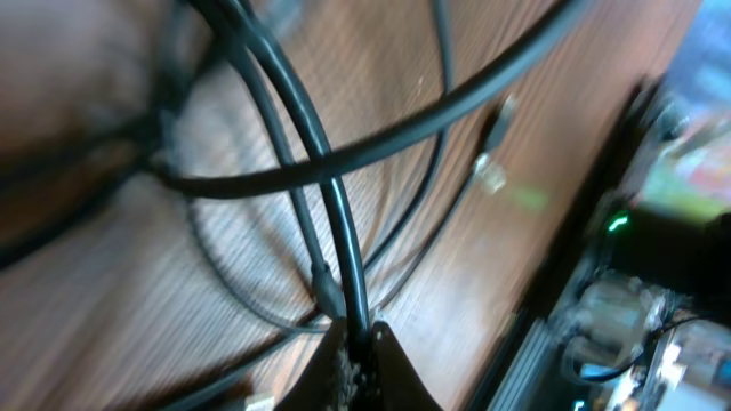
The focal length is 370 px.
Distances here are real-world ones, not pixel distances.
How far does pixel (690, 126) sit from pixel (509, 394)?

95.6 centimetres

Work out which of pixel (457, 359) and pixel (508, 119) is closer to the camera.

pixel (508, 119)

How far is pixel (589, 263) away from pixel (89, 276)?

32.6 centimetres

distance camera pixel (589, 263)

29.9 centimetres

